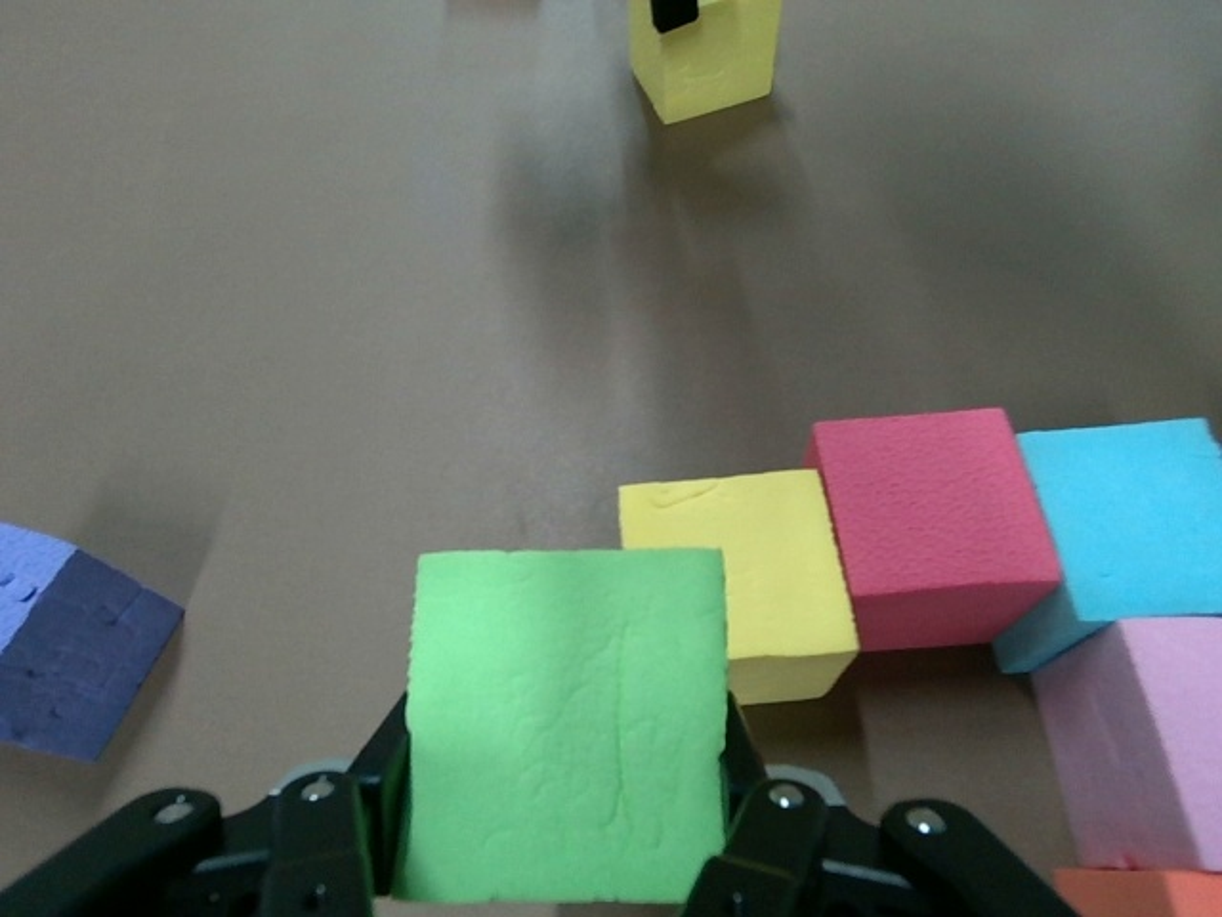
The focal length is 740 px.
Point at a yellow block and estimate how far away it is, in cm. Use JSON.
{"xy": [770, 520], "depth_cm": 22.3}
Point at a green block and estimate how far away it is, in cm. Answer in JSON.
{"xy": [566, 677], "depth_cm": 13.3}
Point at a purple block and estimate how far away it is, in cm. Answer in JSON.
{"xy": [1131, 715], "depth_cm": 19.6}
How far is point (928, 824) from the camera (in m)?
0.106
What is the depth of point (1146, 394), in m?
0.302
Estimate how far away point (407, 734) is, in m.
0.137
